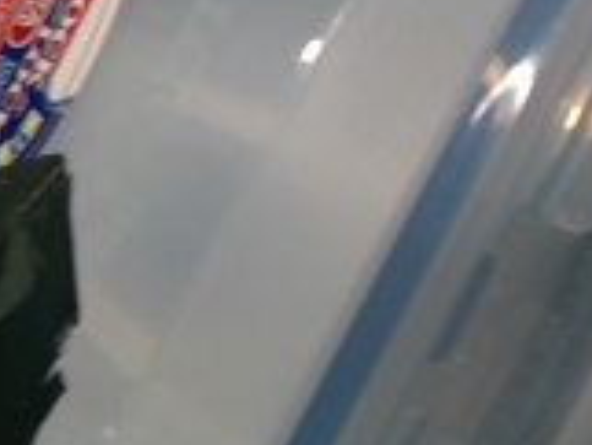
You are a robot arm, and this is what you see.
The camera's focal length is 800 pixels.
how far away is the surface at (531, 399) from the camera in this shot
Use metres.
0.132 metres
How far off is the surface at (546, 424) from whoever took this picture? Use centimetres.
13.3 centimetres
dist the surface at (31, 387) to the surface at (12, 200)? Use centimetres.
1.9 centimetres
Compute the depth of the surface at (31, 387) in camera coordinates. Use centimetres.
8.2 centimetres
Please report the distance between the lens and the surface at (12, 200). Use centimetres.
8.4 centimetres
